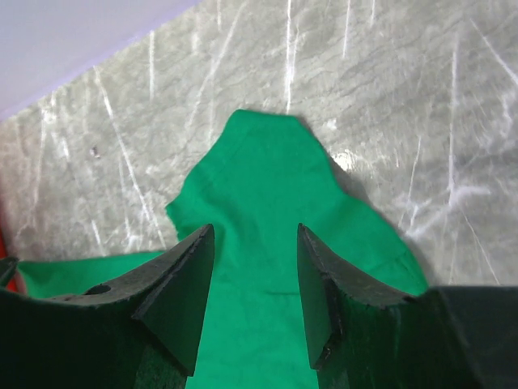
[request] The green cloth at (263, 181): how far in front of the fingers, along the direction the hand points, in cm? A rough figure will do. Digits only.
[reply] 10
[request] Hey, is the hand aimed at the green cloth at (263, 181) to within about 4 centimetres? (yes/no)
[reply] no
